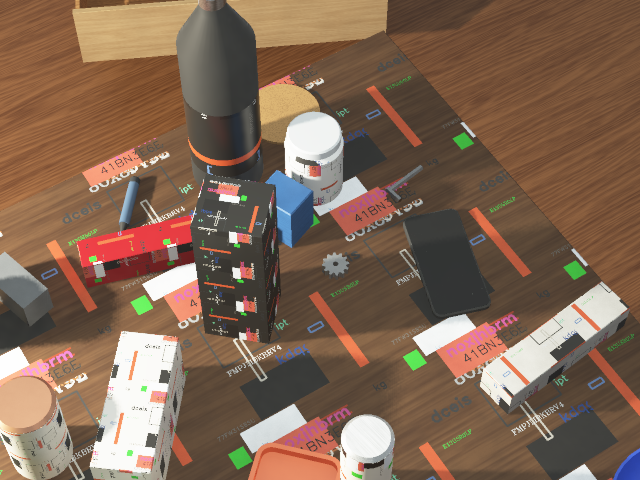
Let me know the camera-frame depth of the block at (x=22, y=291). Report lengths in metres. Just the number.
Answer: 1.56
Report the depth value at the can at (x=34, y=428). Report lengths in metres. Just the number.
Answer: 1.37
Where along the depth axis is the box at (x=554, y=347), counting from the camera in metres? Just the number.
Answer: 1.51
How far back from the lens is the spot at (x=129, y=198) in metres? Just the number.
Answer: 1.66
